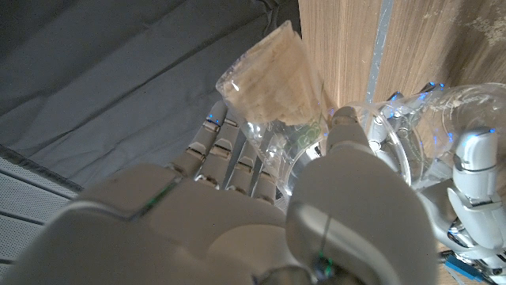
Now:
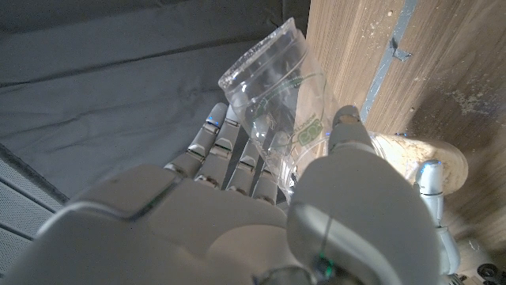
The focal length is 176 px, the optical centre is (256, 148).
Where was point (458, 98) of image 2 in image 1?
[481, 27]
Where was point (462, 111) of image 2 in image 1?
[489, 41]
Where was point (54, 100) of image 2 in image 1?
[94, 137]
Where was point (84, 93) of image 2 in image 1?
[113, 125]
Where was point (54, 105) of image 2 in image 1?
[95, 142]
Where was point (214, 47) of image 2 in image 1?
[207, 48]
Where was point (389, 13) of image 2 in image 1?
out of view
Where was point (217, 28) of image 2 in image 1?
[204, 27]
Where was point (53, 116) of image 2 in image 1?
[97, 151]
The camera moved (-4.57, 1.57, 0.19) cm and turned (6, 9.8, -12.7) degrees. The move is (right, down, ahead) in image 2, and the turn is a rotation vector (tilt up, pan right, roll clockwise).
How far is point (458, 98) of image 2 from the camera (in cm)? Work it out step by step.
Same point in image 1: (481, 27)
Lens distortion: small, but non-square pixels can throw off triangulation
Depth ≈ 22.8 cm
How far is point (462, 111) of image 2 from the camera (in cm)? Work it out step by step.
Same point in image 1: (489, 41)
Lens distortion: small, but non-square pixels can throw off triangulation
Depth ≈ 22.6 cm
